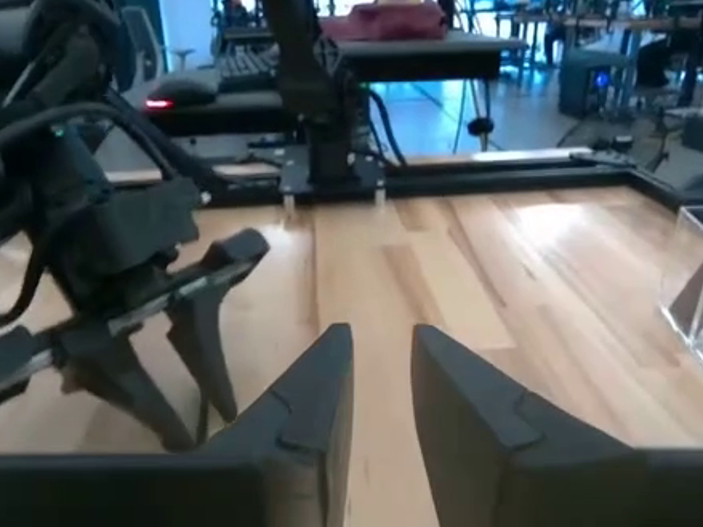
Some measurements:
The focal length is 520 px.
I need to know which is nearer the camera, the surface at (658, 245) or the surface at (34, 215).
=> Pretty sure it's the surface at (34, 215).
I need to know which is nearer the camera, the surface at (114, 234) or the surface at (213, 518).
=> Pretty sure it's the surface at (213, 518).
I need to know which is nearer the camera, the surface at (612, 173) or the surface at (564, 12).
=> Pretty sure it's the surface at (612, 173).
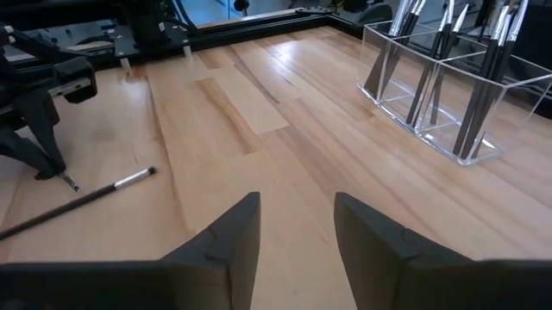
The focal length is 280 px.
I need to know which is nearer the camera, the surface at (183, 89) or the surface at (36, 170).
=> Pretty sure it's the surface at (36, 170).
I need to know which is nearer the camera, the surface at (413, 213) or the surface at (36, 195).
=> Pretty sure it's the surface at (413, 213).
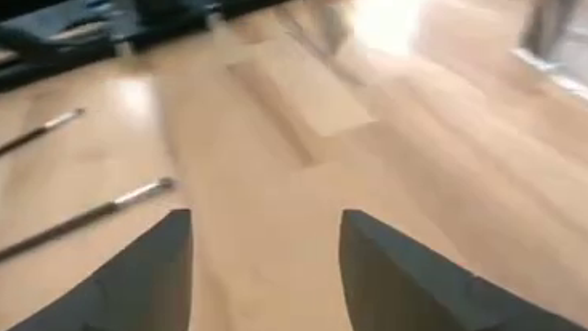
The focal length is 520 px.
I need to know which is nearer the camera, the surface at (539, 71) or the surface at (82, 319).
=> Pretty sure it's the surface at (82, 319).
I need to know which is nearer the camera, the surface at (36, 176) or the surface at (226, 13).
=> Pretty sure it's the surface at (36, 176).
